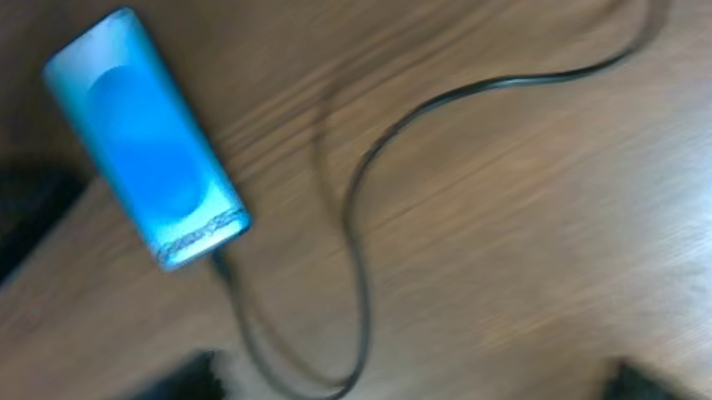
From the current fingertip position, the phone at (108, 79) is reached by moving twenty centimetres left, one centimetre up and twenty-four centimetres forward.
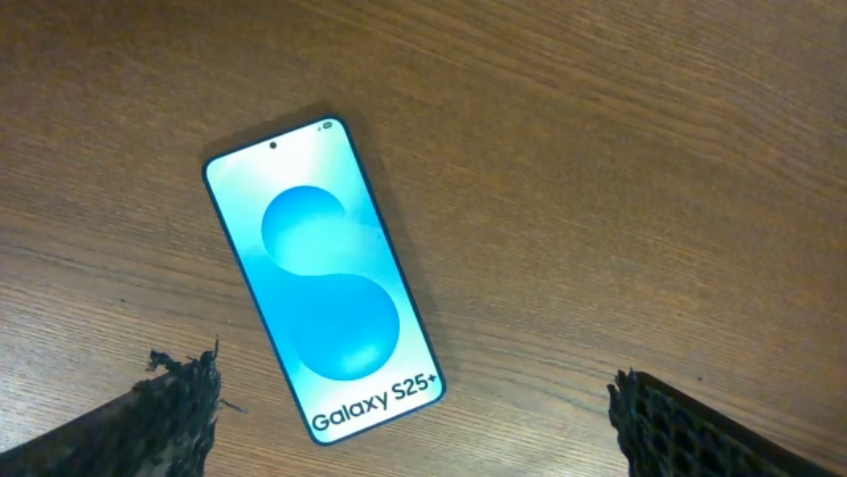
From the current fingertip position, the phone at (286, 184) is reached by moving seven centimetres left, zero centimetres up and thirteen centimetres forward.
